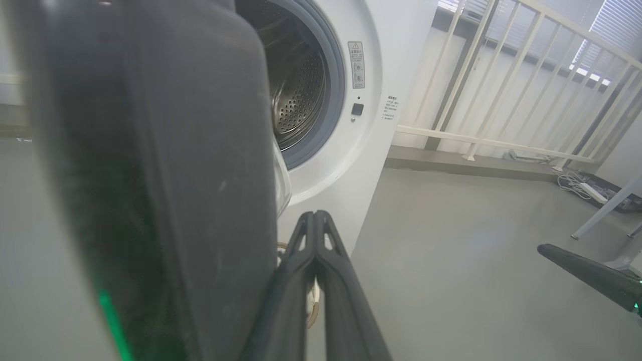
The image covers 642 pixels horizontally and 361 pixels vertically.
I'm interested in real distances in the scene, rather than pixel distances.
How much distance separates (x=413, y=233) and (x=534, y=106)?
114.4 centimetres

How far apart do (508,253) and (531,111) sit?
961 millimetres

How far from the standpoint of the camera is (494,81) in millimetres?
1272

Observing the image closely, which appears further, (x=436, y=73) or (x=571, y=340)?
(x=436, y=73)

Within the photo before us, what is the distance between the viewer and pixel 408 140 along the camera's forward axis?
148.5 cm

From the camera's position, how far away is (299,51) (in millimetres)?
434

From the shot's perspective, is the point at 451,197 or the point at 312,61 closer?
the point at 312,61

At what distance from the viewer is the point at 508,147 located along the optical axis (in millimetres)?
1446

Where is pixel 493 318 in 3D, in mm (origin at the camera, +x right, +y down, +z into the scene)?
(447, 365, 618)

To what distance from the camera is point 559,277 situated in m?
0.776

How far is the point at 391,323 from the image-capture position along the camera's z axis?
571 millimetres

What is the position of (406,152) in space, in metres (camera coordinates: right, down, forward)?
(0.493, -0.136, 1.407)

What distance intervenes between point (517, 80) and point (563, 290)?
1044mm

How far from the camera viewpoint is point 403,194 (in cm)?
109.8

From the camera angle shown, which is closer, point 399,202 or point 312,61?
point 312,61

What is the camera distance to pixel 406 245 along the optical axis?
808mm

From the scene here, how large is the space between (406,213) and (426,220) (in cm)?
7.8

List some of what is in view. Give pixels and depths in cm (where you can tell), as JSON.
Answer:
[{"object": "white furniture leg", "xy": [602, 215]}, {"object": "power strip", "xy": [587, 187]}, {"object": "white railing", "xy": [502, 100], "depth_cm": 130.9}]
